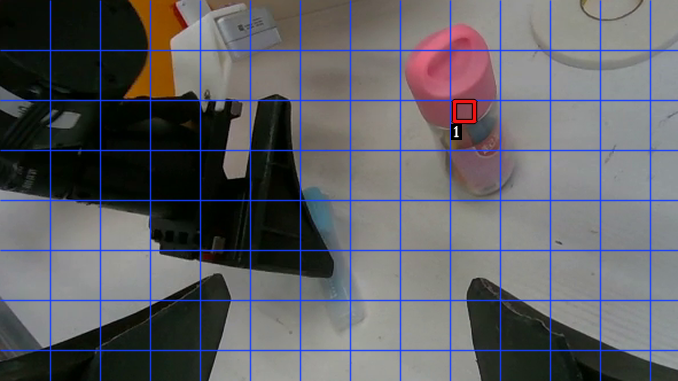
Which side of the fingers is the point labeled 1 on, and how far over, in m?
Should be 0.055 m right.

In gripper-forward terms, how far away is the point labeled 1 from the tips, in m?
0.110 m from the fingertips.

